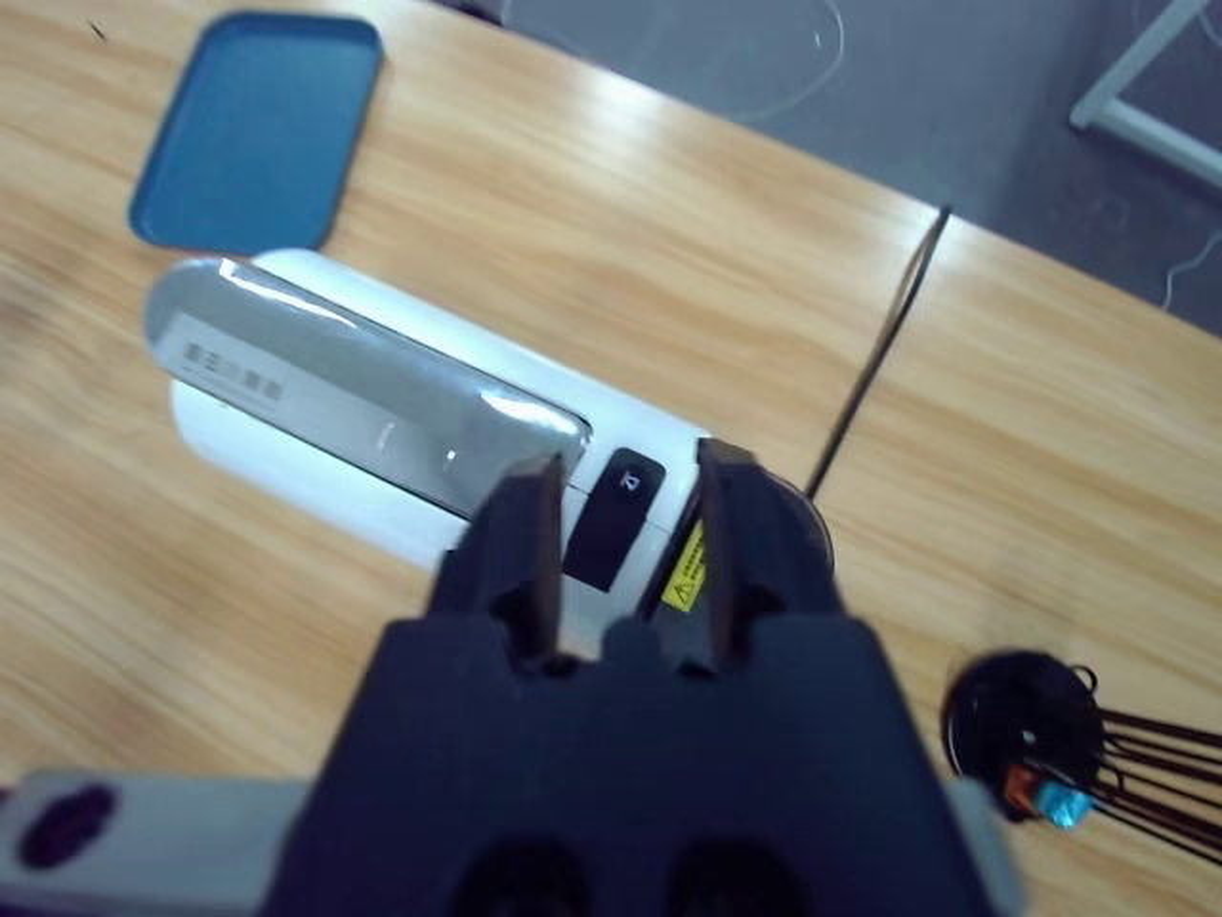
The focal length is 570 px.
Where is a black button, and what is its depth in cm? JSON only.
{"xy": [631, 482], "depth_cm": 19.3}
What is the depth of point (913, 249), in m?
0.457
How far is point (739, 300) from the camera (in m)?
0.447
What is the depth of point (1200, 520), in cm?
41.5
